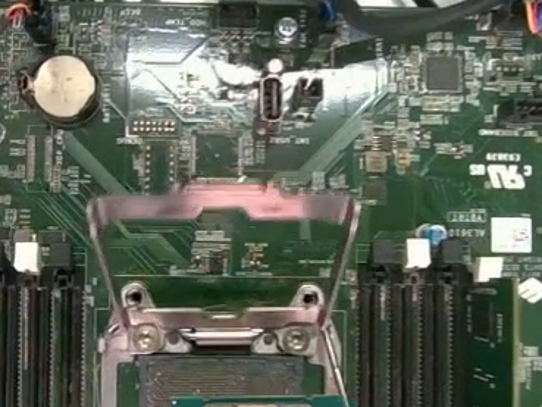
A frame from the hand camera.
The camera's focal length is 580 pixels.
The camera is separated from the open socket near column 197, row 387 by 0.176m.
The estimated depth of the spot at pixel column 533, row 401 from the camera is 0.192m.
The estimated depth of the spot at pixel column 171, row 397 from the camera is 0.176m.
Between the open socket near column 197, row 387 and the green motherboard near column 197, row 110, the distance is 0.089m.
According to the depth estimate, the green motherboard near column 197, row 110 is 0.192m from the camera.
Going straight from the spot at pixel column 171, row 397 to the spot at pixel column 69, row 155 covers 0.084m.
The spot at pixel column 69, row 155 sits 0.186m from the camera.
